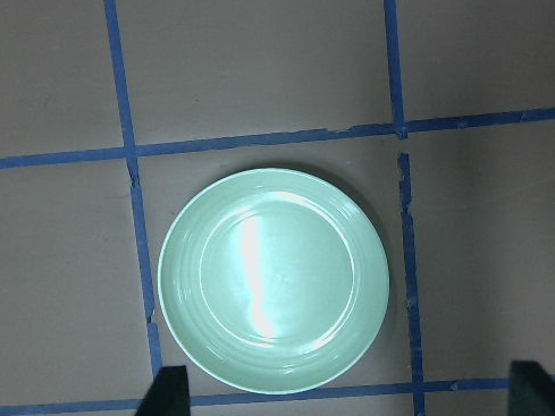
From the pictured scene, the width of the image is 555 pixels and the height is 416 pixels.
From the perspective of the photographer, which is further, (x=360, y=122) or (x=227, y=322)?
(x=227, y=322)

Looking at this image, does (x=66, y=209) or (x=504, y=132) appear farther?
(x=66, y=209)

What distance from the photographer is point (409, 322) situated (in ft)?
1.571

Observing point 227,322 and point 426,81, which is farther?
point 227,322

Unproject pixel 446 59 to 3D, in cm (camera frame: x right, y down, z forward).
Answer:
(14.5, -12.7, 43.8)

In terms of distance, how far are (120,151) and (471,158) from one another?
0.312 meters

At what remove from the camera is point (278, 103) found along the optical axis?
459 millimetres

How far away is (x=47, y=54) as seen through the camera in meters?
0.472

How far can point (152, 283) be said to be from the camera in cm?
49.8

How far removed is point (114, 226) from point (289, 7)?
0.253m

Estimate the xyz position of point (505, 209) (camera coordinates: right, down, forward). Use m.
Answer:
(0.201, 0.001, 0.453)

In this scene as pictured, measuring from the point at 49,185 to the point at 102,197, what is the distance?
0.051m

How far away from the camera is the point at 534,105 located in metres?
0.437

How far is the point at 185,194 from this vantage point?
481 mm

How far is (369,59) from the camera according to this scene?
44.4 cm

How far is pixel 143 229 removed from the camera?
0.490m

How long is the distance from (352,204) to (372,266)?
0.193 feet

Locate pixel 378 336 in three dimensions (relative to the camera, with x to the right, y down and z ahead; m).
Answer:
(0.093, 0.118, 0.483)

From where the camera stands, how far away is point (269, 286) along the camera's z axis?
0.482 metres

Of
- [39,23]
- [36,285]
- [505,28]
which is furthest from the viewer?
[36,285]

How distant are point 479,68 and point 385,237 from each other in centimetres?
16.8

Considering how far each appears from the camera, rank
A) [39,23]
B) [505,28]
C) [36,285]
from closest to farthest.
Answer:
[505,28] → [39,23] → [36,285]

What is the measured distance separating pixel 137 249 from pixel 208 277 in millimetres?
70
